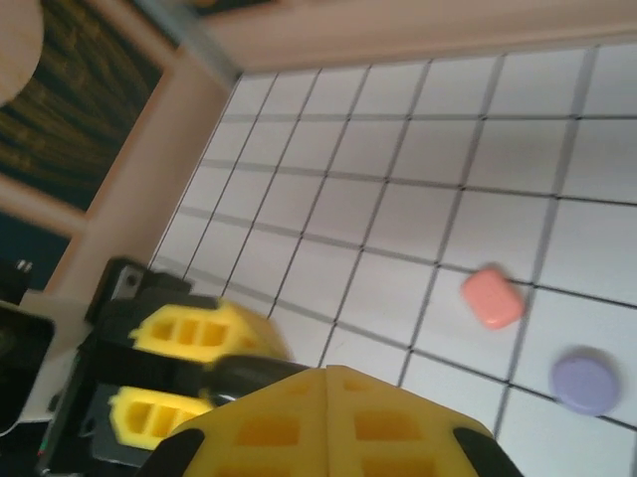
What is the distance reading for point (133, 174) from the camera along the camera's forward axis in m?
0.728

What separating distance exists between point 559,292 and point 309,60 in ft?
1.861

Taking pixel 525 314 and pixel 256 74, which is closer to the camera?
pixel 525 314

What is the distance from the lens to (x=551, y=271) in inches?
15.28

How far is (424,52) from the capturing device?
0.581 m

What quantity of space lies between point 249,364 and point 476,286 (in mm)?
324

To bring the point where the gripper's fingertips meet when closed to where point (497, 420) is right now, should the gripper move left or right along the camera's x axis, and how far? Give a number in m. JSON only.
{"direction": "right", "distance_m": 0.165}

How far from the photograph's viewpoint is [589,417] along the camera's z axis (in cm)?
33.2

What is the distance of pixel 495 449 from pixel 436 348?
38.0cm

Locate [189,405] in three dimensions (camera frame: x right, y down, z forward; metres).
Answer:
(-0.048, 0.061, 0.146)

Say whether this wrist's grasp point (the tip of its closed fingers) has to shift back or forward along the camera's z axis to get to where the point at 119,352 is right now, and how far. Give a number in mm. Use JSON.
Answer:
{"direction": "forward", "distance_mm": 74}

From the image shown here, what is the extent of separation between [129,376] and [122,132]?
65.4 centimetres

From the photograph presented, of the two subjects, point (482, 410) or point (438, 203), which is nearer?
point (482, 410)

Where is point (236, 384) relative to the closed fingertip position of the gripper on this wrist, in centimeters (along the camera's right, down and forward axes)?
(-2.9, 1.2, 3.7)

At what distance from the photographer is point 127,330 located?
166 millimetres

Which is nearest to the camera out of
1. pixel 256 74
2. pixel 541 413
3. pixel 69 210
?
pixel 541 413

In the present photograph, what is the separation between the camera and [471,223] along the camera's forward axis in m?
0.448

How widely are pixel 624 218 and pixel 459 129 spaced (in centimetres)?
20.9

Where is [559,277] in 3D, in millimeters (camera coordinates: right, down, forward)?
(237, 35, 383)

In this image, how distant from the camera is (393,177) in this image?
52.4cm

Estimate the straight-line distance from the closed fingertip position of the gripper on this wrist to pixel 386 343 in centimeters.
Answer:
36.7

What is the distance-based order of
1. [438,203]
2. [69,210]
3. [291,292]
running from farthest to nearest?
[69,210], [291,292], [438,203]

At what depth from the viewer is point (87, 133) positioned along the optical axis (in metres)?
0.656

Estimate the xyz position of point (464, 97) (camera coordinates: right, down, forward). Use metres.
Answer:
(0.193, -0.191, 0.516)

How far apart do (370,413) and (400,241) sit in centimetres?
42.4

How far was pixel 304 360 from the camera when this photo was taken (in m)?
0.487

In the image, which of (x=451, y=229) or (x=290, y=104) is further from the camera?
(x=290, y=104)
